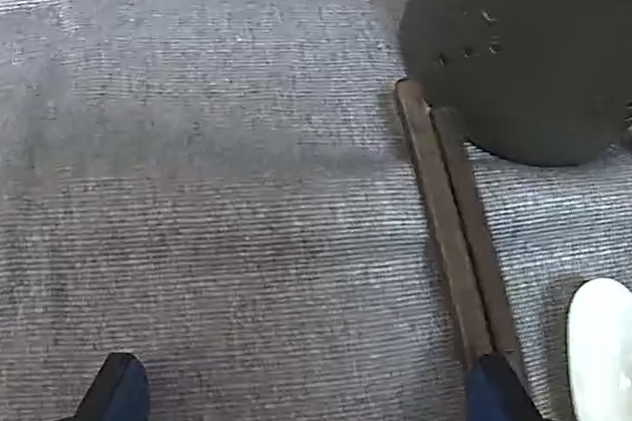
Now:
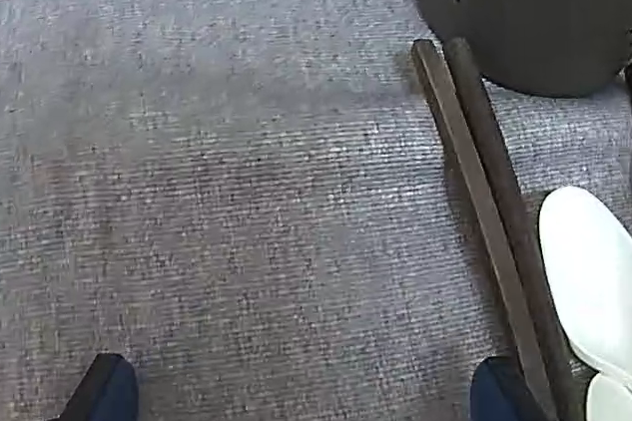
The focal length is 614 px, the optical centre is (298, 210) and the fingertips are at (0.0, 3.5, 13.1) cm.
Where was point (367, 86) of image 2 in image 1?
[341, 150]
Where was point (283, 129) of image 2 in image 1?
[244, 199]
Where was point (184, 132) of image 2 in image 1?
[139, 199]
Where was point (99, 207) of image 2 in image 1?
[51, 274]
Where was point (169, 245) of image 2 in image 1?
[122, 316]
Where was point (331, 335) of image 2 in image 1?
[286, 417]
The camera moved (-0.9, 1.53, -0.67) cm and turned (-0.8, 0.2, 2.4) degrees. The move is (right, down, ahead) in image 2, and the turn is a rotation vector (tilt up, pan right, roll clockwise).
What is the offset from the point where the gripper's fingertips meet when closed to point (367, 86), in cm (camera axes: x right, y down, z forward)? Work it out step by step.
In image 1: (341, 150)
Lens distortion: small
With the camera's turn undone = (341, 150) rotated by (0.8, -0.2, -2.4) degrees = (336, 140)
Disparity in y = 140 - 86 = 54 px
Pixels from centre = 140 - 210 = -70 px
Depth = (focal length · move down - pixels from centre · move ahead) / disparity = (614 · 1.53 - (-70) · (-0.67)) / 54 = (939.42 - 46.9) / 54 = 892.52 / 54 = 16.5 cm
Right of the camera = (x - centre x) · depth / focal length = (367 - 298) · 16.5 / 614 = 1.9 cm
Down from the camera = (y - centre y) · depth / focal length = (86 - 210) · 16.5 / 614 = -3.3 cm
From the fingertips = (right, down, depth) - fingertips = (1.9, -3.3, 16.5) - (0.0, 3.5, 13.1) = (1.9, -6.8, 3.4) cm
Would closing now pinch that exact spot? no
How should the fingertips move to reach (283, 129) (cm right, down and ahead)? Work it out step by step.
In image 1: (244, 199)
Lens distortion: small
With the camera's turn undone = (244, 199) rotated by (0.8, -0.2, -2.4) degrees = (241, 193)
Disparity in y = 193 - 129 = 64 px
Pixels from centre = 193 - 210 = -17 px
Depth = (focal length · move down - pixels from centre · move ahead) / disparity = (614 · 1.53 - (-17) · (-0.67)) / 64 = (939.42 - 11.39) / 64 = 928.03 / 64 = 14.5 cm
Right of the camera = (x - centre x) · depth / focal length = (283 - 298) · 14.5 / 614 = -0.4 cm
Down from the camera = (y - centre y) · depth / focal length = (129 - 210) · 14.5 / 614 = -1.9 cm
From the fingertips = (right, down, depth) - fingertips = (-0.4, -1.9, 14.5) - (0.0, 3.5, 13.1) = (-0.4, -5.4, 1.4) cm
Would closing now pinch that exact spot? no
